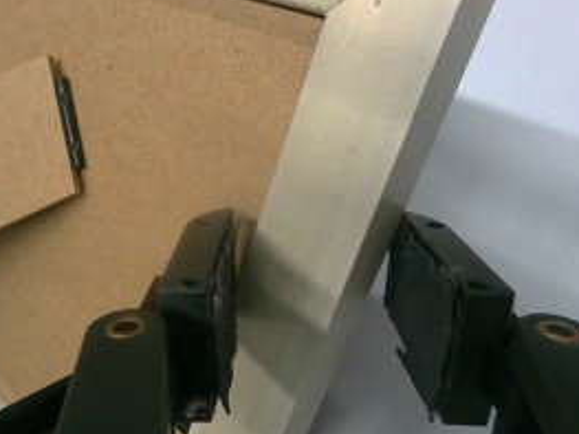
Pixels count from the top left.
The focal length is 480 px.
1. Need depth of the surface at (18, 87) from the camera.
I'd say 6.6 in.
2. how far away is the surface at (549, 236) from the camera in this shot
It's 6.8 in away.
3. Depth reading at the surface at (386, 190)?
3.5 in.
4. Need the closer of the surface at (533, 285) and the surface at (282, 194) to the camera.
That would be the surface at (282, 194).
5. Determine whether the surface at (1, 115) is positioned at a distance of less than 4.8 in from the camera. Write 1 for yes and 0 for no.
0
